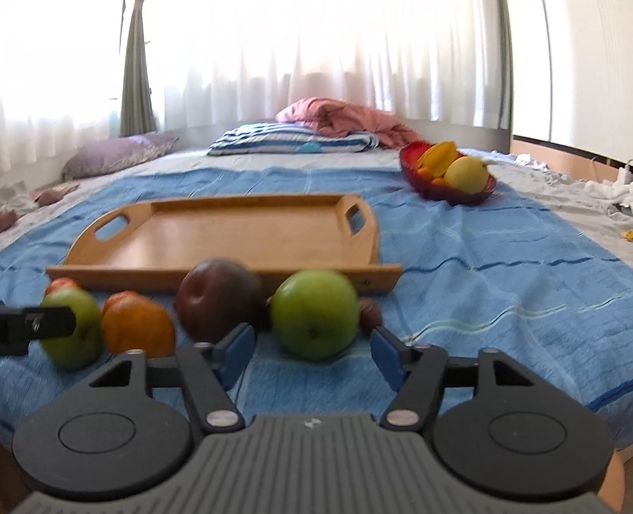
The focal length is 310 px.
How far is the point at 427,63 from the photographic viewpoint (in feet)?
4.849

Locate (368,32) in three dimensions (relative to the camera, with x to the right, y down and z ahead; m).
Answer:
(0.298, -1.292, 1.418)

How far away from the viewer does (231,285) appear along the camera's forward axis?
0.191 metres

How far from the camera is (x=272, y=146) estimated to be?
1.208 metres

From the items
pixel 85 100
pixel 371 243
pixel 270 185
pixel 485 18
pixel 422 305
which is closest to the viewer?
pixel 422 305

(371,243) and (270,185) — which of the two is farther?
(270,185)

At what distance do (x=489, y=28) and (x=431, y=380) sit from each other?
2.195 meters

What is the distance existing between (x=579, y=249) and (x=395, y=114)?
1389mm

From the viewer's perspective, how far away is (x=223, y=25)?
139.5cm

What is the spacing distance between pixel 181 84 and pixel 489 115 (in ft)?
6.275

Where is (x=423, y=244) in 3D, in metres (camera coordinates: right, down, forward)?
(0.123, -0.015, 0.344)

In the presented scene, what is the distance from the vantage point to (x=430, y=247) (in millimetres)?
339

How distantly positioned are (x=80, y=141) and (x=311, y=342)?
1.679m

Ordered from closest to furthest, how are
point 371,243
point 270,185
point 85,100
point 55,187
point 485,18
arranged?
1. point 371,243
2. point 270,185
3. point 55,187
4. point 85,100
5. point 485,18

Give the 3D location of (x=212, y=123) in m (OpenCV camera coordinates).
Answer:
(-0.626, -0.805, 1.674)

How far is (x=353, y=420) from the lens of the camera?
0.185 ft

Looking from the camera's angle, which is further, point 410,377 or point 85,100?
point 85,100

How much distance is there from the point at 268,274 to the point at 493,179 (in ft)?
1.771

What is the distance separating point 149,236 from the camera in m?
0.377

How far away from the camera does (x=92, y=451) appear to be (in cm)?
3.7

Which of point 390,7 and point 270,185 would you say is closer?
point 270,185

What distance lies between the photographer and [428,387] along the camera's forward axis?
0.069m

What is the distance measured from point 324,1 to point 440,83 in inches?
33.22
